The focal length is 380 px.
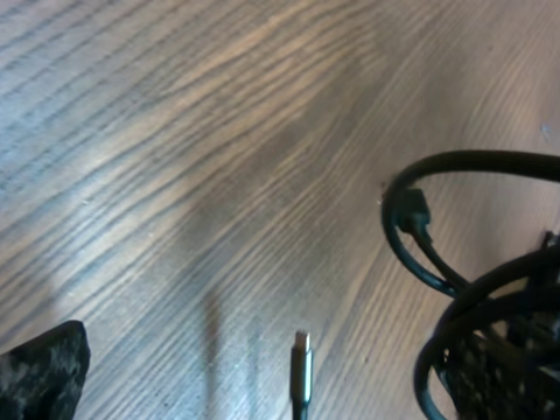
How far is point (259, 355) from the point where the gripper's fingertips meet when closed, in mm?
121

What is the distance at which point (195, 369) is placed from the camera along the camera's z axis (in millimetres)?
184

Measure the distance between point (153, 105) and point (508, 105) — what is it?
0.387 m

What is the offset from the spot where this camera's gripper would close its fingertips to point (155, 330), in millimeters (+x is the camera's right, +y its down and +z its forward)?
(-55, 22, 78)

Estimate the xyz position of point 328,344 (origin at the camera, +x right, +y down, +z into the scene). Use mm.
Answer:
(30, 84, 238)

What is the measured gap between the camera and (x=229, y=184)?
0.200 meters

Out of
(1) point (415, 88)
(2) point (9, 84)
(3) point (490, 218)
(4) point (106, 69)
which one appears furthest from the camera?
(3) point (490, 218)

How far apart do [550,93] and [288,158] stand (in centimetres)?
44.3

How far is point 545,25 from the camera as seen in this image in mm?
484

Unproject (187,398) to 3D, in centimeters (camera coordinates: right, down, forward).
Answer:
(-4.5, 9.1, 18.1)

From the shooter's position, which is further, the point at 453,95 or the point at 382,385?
the point at 453,95

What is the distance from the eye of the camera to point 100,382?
15.8 cm

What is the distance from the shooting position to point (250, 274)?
205 millimetres

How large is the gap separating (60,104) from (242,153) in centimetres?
8.8

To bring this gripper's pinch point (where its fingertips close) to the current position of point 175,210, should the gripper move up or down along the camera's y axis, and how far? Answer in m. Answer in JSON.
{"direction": "up", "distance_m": 0.034}

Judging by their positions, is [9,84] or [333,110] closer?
[9,84]

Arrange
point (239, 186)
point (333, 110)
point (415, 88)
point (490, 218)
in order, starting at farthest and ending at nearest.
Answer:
point (490, 218)
point (415, 88)
point (333, 110)
point (239, 186)

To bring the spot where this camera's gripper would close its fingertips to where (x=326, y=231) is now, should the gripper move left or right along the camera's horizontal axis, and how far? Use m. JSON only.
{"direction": "right", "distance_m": 0.032}

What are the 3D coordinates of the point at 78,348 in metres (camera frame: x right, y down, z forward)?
(-0.049, 0.033, 0.090)

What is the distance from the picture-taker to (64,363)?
0.273 feet

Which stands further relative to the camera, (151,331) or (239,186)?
(239,186)

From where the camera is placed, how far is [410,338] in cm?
28.7

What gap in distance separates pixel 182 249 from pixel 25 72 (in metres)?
0.098

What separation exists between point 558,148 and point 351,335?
428 millimetres

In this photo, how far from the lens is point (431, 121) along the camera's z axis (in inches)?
12.48

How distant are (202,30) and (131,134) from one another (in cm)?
6.9

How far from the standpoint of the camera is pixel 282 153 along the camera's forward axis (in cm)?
22.2
